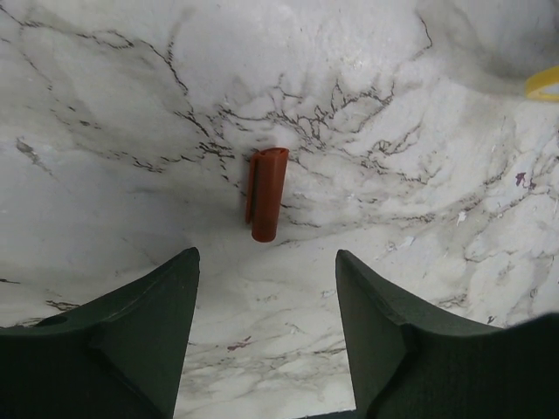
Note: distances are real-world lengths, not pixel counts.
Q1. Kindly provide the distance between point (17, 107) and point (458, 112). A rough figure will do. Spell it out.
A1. Eighteen centimetres

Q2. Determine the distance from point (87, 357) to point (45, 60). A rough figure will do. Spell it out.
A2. Nine centimetres

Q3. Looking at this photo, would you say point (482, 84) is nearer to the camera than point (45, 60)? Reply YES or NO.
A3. NO

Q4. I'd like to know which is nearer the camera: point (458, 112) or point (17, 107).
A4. Point (17, 107)

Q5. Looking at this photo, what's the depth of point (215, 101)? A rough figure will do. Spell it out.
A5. Thirteen centimetres

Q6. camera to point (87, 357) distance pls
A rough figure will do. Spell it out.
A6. Six centimetres

